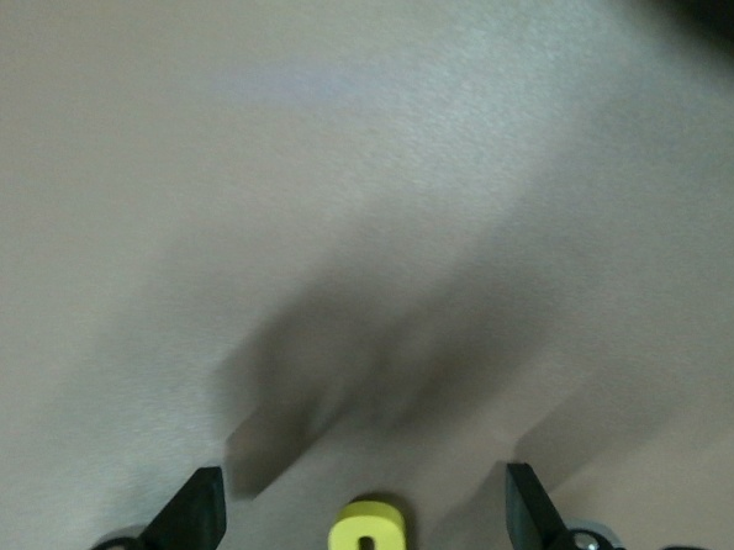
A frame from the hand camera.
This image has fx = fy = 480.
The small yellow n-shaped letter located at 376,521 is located 21 mm from the end effector's fingertips.
